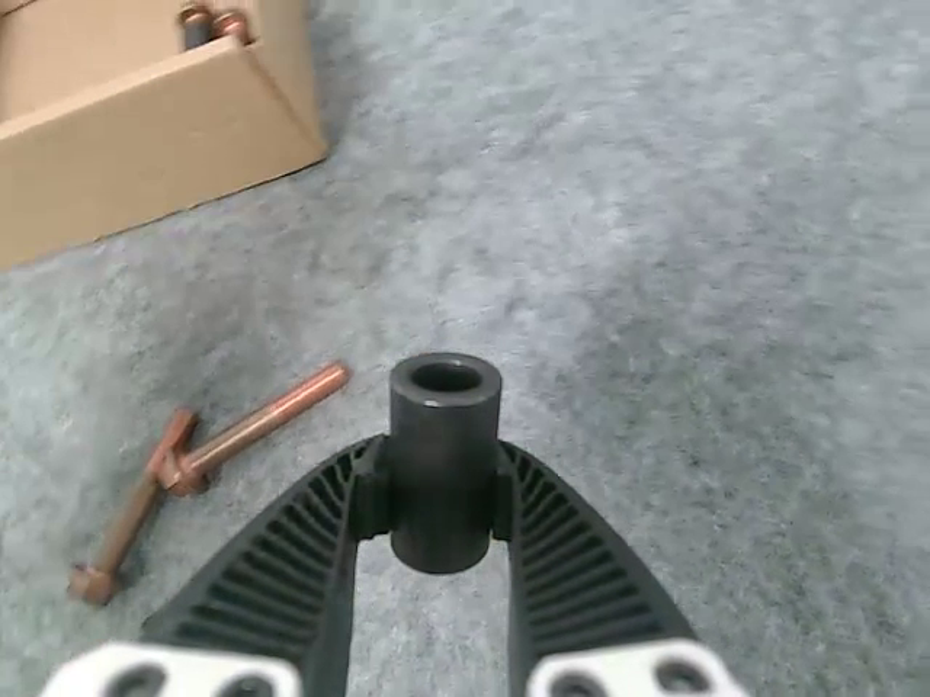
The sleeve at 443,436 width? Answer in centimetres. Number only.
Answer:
2
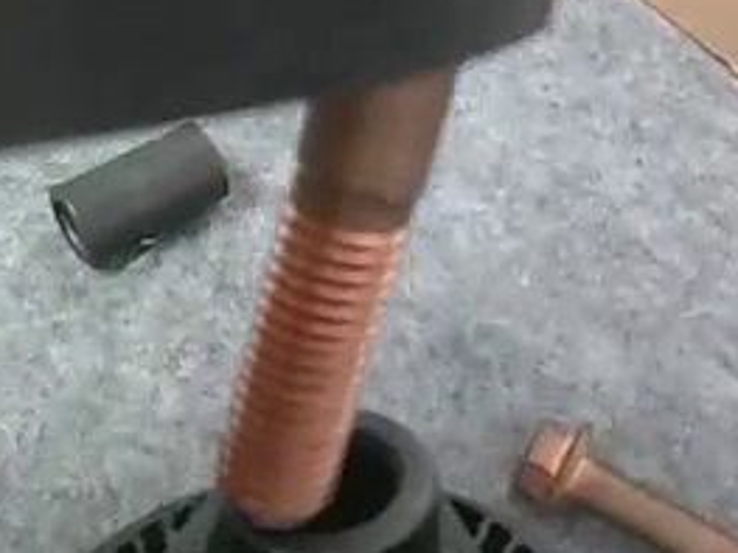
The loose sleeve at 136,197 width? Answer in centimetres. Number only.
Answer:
2
